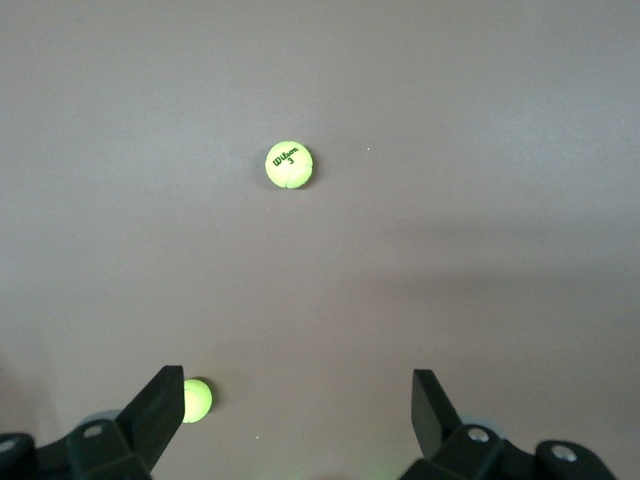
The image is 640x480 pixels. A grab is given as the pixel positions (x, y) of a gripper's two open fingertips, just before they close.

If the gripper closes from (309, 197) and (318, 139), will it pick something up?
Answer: No

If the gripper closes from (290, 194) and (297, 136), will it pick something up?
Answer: Yes

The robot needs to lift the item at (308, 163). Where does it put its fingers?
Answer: [[280, 193], [300, 137]]

